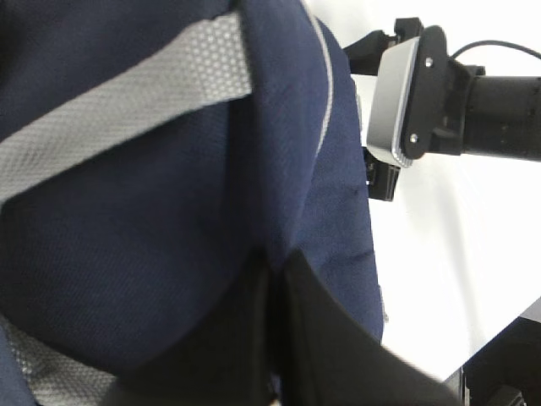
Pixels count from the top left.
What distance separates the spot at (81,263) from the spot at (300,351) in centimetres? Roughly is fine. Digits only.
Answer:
8
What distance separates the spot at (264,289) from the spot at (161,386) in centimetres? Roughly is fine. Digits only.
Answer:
4
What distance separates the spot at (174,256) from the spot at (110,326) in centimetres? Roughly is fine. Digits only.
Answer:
3
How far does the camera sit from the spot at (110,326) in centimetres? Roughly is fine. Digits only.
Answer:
12
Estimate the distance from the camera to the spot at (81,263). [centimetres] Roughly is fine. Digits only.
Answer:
12
